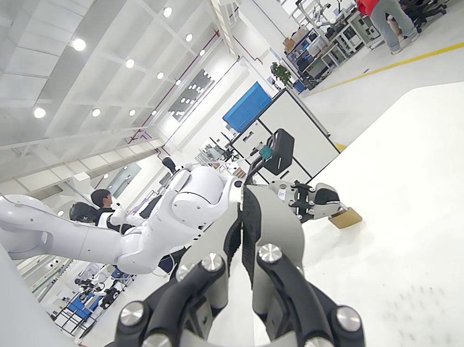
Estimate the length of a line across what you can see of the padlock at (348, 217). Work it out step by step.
Physical size ≈ 4.2 cm
Opposite edges: (334, 225), (357, 213)
Apparent size = √((357 - 334)² + (225 - 213)²) = 26 px
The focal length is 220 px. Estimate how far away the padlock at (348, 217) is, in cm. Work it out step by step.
Distance from the camera = focal length × physical size / apparent size = 220 × 4.2 / 26 = 35.5 cm
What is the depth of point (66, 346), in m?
0.350
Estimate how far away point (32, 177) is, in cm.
423.8
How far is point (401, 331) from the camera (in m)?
0.214
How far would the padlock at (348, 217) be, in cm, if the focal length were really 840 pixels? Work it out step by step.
Distance from the camera = focal length × physical size / apparent size = 840 × 4.2 / 26 = 135.7 cm
